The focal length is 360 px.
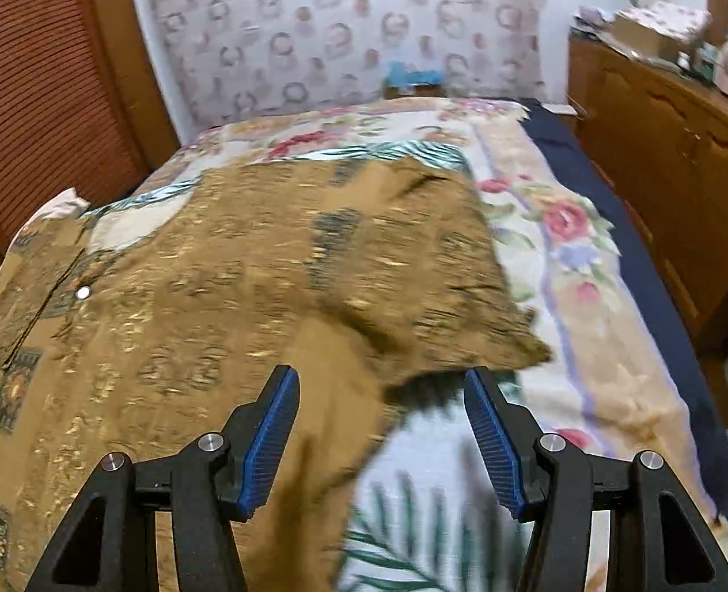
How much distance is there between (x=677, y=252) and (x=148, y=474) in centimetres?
144.7

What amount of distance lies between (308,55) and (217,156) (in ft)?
2.981

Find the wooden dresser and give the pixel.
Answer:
(690, 178)

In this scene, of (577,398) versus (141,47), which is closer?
(577,398)

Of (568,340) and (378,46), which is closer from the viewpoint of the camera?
(568,340)

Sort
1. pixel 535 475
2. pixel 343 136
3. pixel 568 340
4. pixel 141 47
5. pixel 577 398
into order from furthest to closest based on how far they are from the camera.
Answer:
1. pixel 141 47
2. pixel 343 136
3. pixel 568 340
4. pixel 577 398
5. pixel 535 475

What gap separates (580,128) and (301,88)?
1522mm

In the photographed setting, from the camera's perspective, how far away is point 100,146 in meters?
0.932

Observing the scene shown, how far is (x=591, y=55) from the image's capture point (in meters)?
1.178

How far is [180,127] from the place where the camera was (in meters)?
1.925

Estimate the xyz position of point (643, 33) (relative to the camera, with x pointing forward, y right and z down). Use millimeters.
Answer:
(801, 1085, -1024)

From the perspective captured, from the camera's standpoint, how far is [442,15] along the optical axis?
1.372 meters

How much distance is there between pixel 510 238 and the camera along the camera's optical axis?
0.699 meters

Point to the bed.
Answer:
(586, 294)

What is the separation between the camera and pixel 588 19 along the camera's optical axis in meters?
1.102

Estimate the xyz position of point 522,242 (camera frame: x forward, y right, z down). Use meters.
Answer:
(0.687, 0.323, -0.107)

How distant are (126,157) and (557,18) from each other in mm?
2090

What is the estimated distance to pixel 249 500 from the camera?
0.217 ft

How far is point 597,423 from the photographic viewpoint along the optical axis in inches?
16.48
